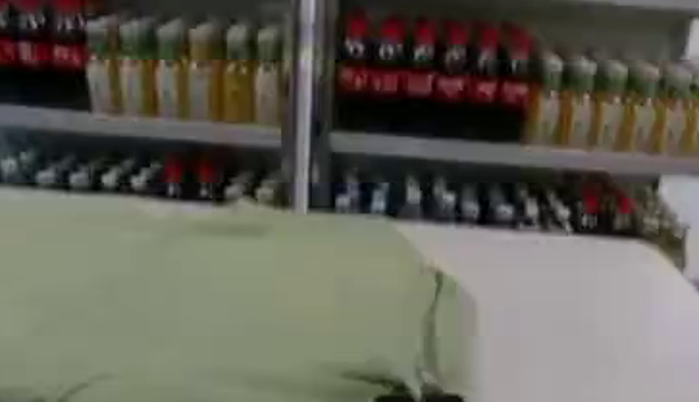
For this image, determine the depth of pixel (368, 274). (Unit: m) 0.59 m
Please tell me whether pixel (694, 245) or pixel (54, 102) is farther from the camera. pixel (694, 245)
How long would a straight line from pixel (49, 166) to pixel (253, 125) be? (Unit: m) 0.52 m
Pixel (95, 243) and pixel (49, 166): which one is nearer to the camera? pixel (95, 243)
